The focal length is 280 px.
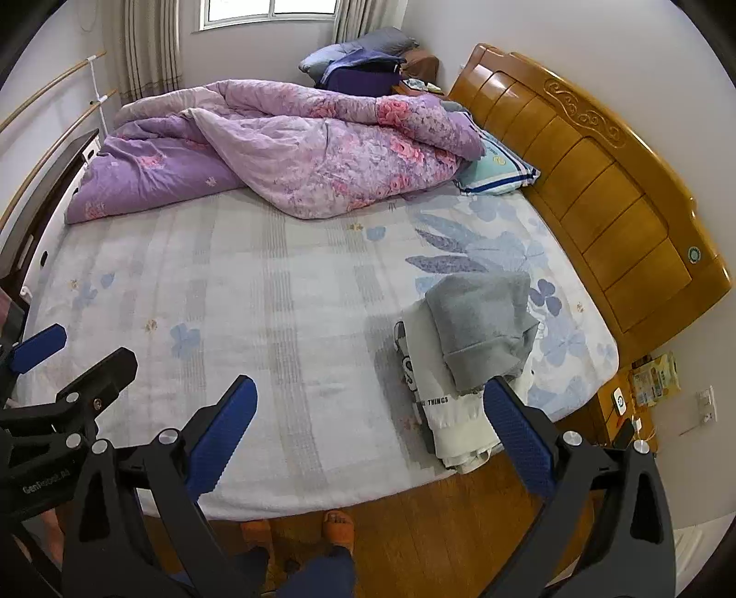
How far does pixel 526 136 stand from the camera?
1015 millimetres

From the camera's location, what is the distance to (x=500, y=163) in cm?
103.4

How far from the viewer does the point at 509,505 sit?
0.882 meters

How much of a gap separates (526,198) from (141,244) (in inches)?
59.79

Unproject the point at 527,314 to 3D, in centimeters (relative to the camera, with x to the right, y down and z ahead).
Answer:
(34.5, 3.2, 54.5)

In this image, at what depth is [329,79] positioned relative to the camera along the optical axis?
5.353 feet

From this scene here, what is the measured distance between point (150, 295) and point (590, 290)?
57.40 inches

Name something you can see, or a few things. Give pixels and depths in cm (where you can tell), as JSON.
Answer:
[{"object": "folded grey garment", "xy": [483, 329], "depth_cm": 43.7}, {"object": "nightstand", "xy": [626, 405]}, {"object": "blue pillow", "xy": [497, 173], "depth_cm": 102.2}, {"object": "crumpled purple quilt", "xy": [295, 152], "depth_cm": 77.8}, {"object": "pale floral sheet", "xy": [258, 299], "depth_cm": 64.7}, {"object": "folded white garment", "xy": [453, 419], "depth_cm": 47.0}]

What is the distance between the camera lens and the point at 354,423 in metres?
0.544

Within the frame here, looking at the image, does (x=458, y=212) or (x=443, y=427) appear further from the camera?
(x=458, y=212)

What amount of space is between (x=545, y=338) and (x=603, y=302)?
0.365 meters

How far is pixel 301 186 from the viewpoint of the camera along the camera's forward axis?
792mm

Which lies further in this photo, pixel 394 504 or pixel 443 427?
pixel 394 504

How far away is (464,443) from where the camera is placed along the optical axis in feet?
1.514

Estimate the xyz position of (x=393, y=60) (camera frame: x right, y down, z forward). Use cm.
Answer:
(19.7, -183.3, 159.5)

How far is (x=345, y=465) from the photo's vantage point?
1.630ft

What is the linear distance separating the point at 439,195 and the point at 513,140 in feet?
1.943

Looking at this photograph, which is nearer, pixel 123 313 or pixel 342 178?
pixel 123 313
